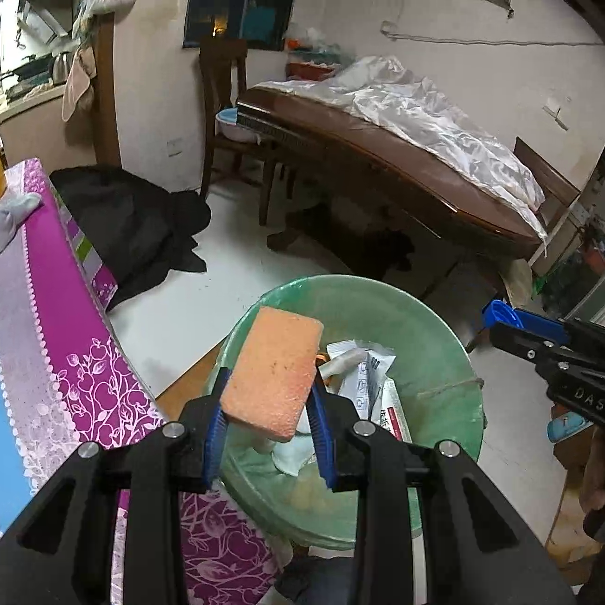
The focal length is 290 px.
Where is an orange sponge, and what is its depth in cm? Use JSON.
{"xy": [267, 389], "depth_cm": 9.7}
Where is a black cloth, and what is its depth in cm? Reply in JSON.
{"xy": [140, 227], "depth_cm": 111.3}
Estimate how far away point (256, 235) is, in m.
1.417
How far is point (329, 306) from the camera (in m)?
0.298
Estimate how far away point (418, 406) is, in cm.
27.8
